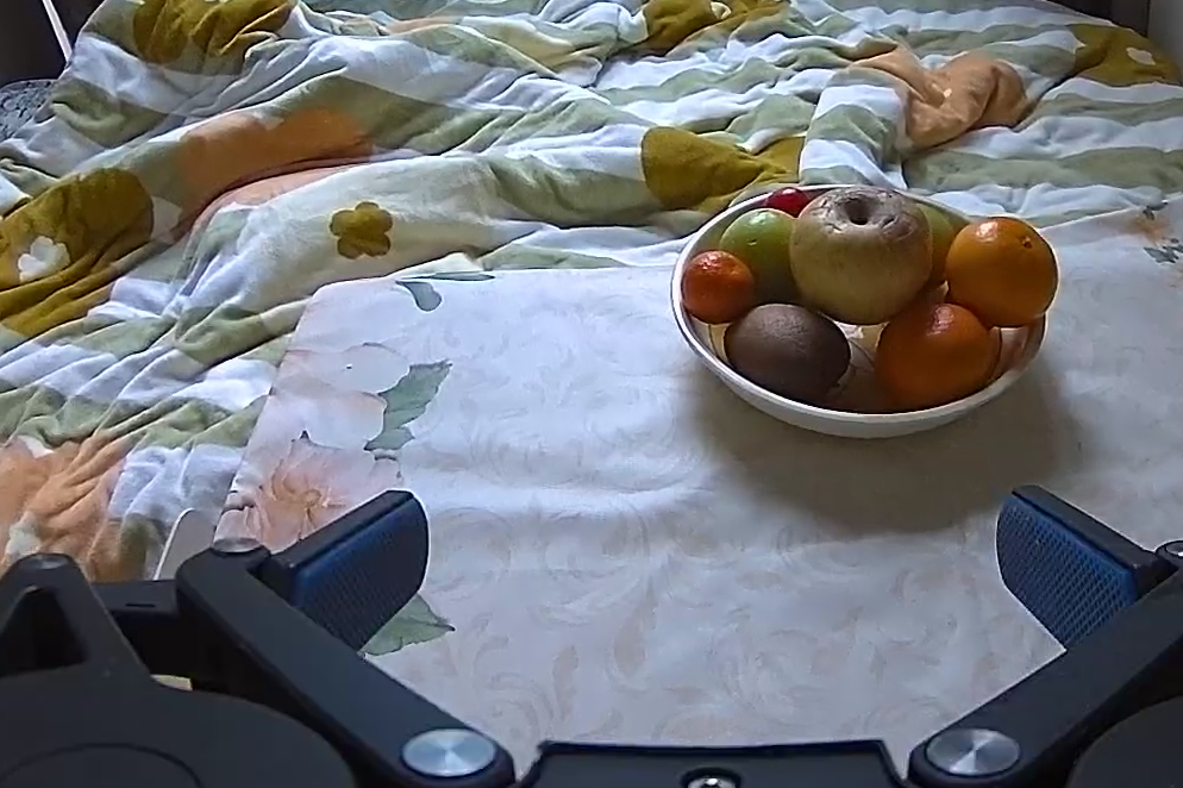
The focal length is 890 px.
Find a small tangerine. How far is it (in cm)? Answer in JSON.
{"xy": [715, 287], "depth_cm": 43.6}
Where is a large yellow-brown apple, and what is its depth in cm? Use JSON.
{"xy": [862, 254], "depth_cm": 40.5}
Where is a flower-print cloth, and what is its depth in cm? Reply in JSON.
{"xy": [594, 501], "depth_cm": 39.1}
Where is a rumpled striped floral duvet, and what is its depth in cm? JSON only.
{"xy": [356, 180], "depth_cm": 86.4}
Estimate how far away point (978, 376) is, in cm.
40.1
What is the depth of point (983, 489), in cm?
39.1
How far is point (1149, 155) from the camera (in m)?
0.944
